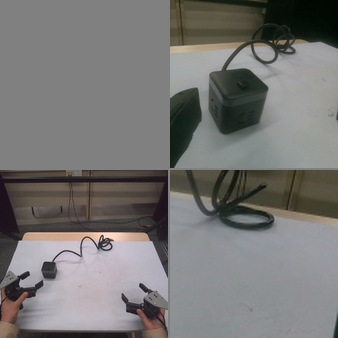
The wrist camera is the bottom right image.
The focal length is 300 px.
<question>From where the camera sits, does the surface at x=178, y=262 lie nearer than the surface at x=254, y=177?</question>
<answer>Yes</answer>
<question>From the camera, how far is the surface at x=244, y=173?</question>
<answer>Approximately 152.5cm</answer>
<question>How far does the surface at x=283, y=302 lie from the point of view of this shot?</question>
<answer>Approximately 25.6cm</answer>
<question>Tell me how far into the scene the surface at x=305, y=316 sits, measured from the camera.</question>
<answer>Approximately 24.5cm</answer>
